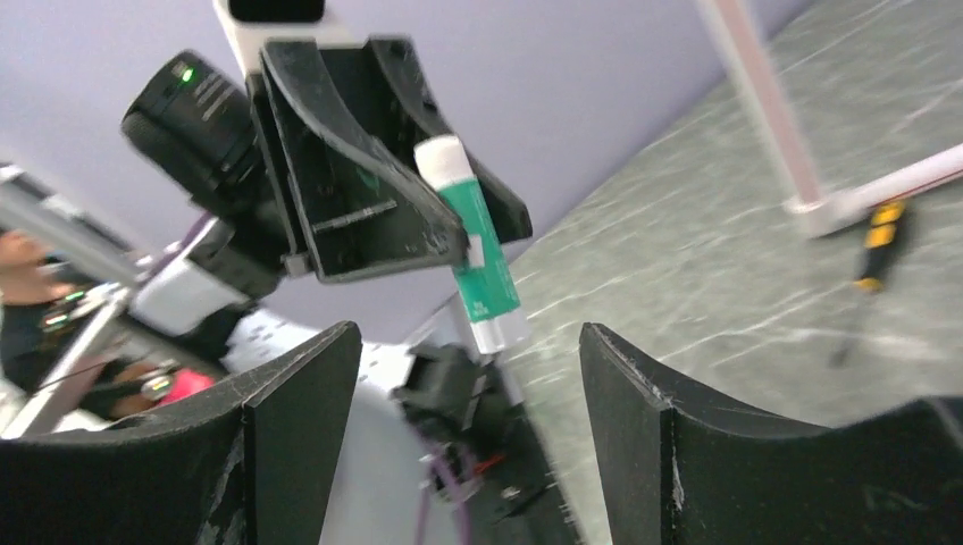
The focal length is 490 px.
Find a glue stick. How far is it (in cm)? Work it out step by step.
Position in the image: (483, 277)
Endpoints: (437, 138), (507, 349)
Span in the image = sqrt((507 - 437)**2 + (349 - 138)**2) = 222 px
True span ~ 7.6 cm
Distance = focal length * true span / span in the image = 490 * 7.6 / 222 = 16.8 cm
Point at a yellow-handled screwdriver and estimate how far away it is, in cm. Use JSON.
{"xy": [884, 241], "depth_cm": 40.8}
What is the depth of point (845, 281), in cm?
43.0
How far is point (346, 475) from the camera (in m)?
0.719
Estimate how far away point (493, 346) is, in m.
0.164
